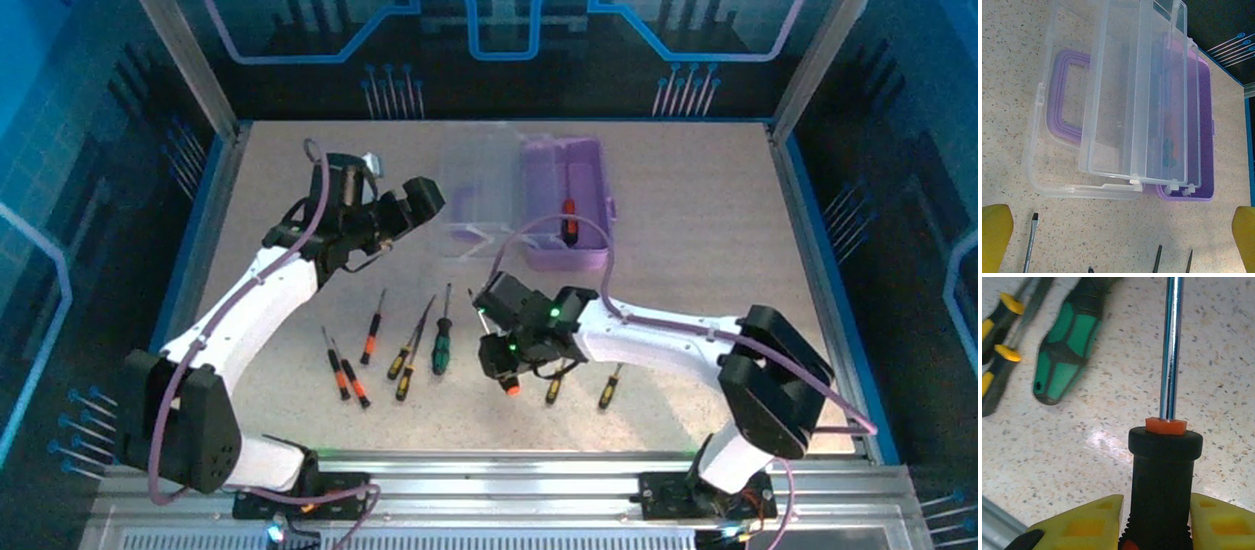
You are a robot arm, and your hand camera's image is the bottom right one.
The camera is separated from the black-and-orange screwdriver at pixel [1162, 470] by 6.8 cm.
